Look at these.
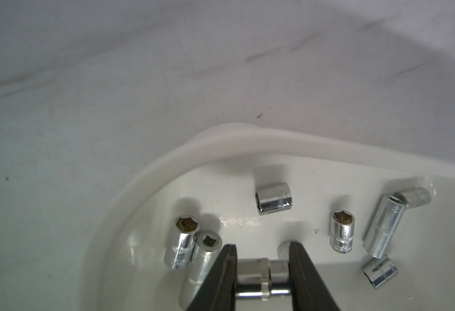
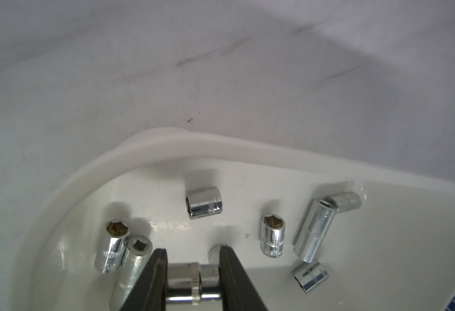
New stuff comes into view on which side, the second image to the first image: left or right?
left
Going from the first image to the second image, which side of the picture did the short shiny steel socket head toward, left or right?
left
